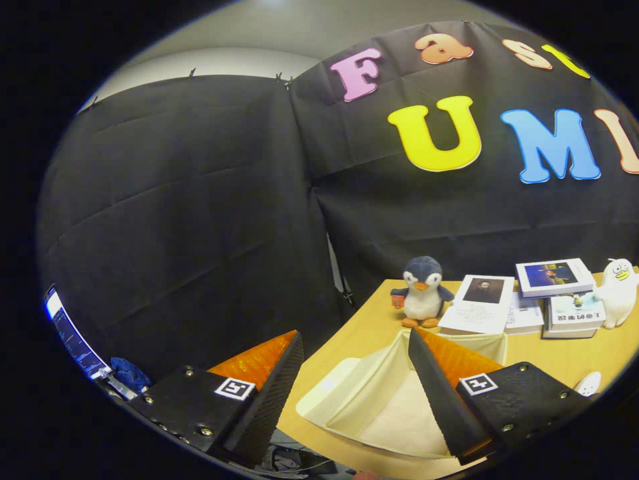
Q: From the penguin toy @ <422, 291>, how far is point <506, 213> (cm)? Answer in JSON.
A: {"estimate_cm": 47.5}
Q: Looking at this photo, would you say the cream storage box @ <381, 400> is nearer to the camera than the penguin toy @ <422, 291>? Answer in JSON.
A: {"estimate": true}
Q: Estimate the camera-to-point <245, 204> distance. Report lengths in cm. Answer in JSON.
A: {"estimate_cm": 85.1}
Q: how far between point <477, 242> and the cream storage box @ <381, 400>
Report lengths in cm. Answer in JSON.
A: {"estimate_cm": 70.8}
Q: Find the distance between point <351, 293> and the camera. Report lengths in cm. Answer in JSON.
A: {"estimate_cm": 123.6}
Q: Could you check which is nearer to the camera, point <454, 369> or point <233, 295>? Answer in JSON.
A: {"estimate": "point <454, 369>"}
